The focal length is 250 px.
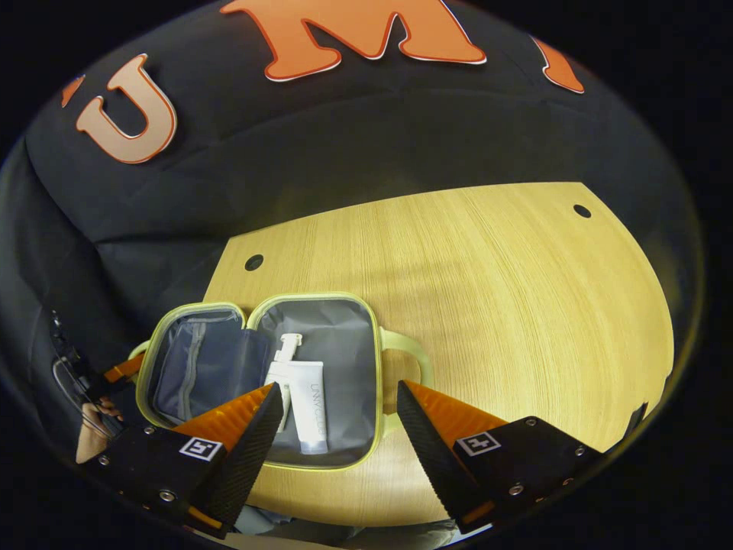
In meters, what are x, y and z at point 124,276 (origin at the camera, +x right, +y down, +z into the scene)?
(-0.716, -0.001, 0.460)

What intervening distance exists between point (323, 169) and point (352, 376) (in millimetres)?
431

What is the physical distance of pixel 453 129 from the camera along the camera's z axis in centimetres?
36.9

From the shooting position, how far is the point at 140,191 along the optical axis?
1.112ft

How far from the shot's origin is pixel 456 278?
0.416 meters

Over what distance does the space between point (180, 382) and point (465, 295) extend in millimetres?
549

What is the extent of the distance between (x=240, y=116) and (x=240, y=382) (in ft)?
1.608

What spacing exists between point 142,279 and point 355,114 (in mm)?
771

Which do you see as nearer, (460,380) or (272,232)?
(460,380)

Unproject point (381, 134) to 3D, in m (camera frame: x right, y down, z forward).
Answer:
(0.037, -0.290, 0.381)

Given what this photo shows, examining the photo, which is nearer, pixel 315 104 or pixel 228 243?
pixel 315 104

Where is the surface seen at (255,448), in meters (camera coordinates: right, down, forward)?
(-0.046, 0.089, 0.075)

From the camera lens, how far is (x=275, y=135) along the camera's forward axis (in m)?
0.350

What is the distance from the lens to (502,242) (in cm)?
43.9

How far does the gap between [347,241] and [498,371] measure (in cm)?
41.2

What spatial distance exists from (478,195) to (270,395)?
60.6 cm

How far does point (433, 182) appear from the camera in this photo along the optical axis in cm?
50.2

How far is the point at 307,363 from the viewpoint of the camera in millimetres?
343

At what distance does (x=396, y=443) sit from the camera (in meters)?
0.267

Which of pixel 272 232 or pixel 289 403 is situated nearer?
pixel 289 403

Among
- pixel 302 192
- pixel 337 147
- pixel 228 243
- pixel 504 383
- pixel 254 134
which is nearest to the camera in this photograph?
pixel 504 383

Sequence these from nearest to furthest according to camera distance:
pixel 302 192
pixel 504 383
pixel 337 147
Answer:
pixel 504 383
pixel 337 147
pixel 302 192

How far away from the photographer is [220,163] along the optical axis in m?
0.368
